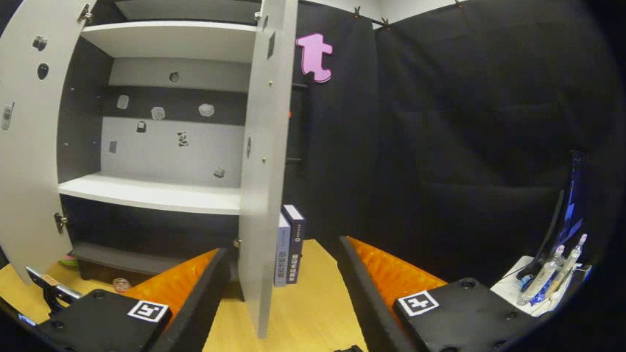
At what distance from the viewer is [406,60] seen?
970 millimetres

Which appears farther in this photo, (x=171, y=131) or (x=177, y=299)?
(x=171, y=131)

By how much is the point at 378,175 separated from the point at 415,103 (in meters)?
0.431

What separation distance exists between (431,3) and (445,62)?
887 millimetres

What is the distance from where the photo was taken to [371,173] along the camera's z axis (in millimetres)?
1120

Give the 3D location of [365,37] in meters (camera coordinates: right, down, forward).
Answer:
(0.311, -0.800, 1.011)

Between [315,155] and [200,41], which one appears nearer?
[200,41]

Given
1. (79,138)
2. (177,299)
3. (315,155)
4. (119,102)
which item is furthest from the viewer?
(315,155)

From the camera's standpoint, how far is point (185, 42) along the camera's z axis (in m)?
0.436

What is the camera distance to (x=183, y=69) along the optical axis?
22.71 inches

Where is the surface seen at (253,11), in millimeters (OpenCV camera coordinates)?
(-152, -534, 500)

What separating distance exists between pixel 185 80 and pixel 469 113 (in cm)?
106.9

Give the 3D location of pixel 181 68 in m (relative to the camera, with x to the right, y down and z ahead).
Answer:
(-0.405, -0.378, 0.573)

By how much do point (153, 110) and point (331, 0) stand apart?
62.17 inches

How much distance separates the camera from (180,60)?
1.854 feet

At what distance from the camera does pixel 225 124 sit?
0.682 meters

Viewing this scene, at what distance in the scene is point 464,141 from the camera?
32.27 inches

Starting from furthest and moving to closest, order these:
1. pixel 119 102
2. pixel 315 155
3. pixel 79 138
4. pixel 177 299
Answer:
pixel 315 155
pixel 119 102
pixel 79 138
pixel 177 299

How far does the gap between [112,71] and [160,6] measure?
0.284m

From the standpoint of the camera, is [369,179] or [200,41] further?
[369,179]

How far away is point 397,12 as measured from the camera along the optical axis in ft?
4.342

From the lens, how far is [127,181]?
1.607 ft

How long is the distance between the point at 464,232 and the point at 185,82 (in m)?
1.221
